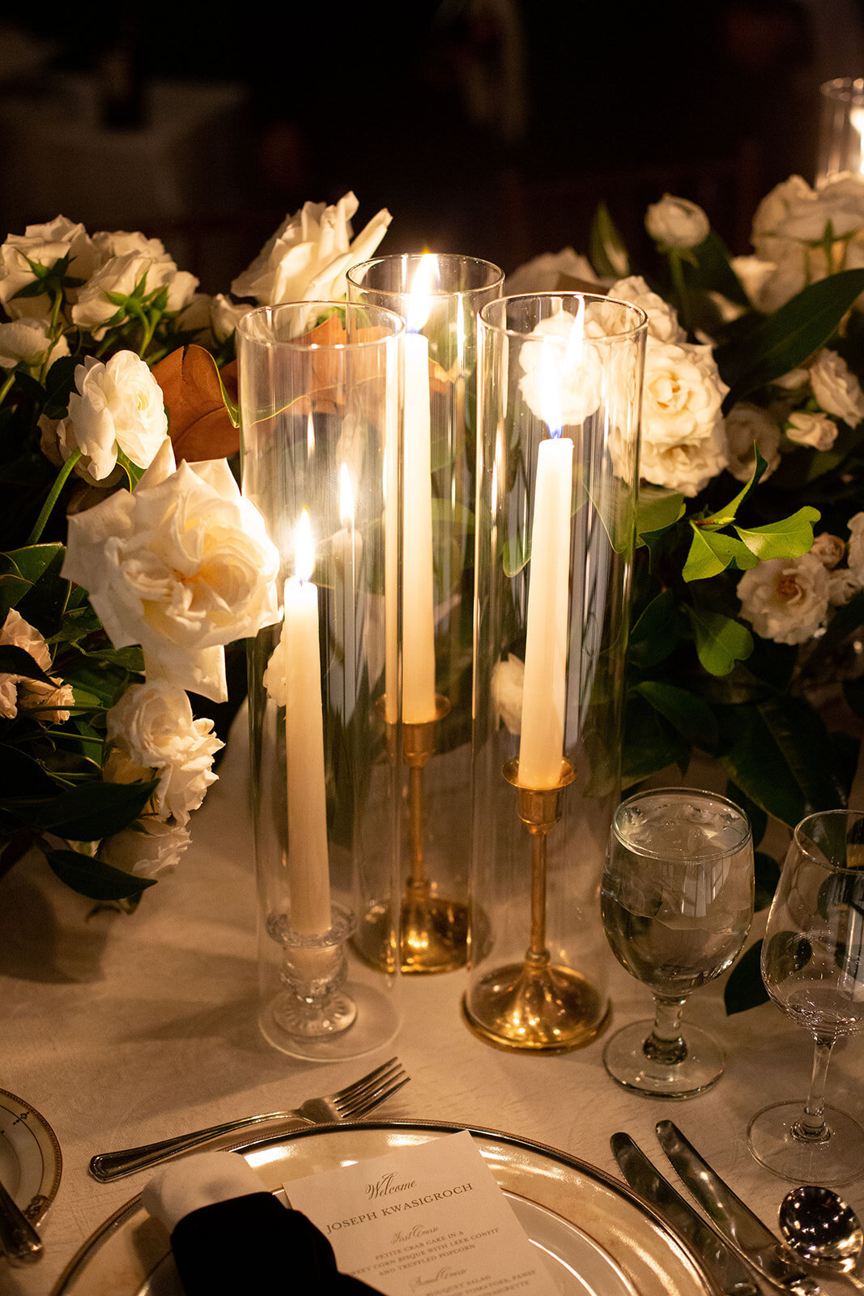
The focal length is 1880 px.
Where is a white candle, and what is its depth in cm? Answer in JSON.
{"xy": [306, 747], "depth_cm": 92.9}
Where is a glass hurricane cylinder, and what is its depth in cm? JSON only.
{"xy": [325, 665], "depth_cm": 92.5}
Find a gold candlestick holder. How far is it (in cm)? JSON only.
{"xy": [535, 980], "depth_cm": 98.2}
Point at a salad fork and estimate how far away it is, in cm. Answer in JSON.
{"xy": [304, 1112], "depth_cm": 89.9}
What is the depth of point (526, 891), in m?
0.978
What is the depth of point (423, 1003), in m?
0.993
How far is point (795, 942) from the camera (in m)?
0.860
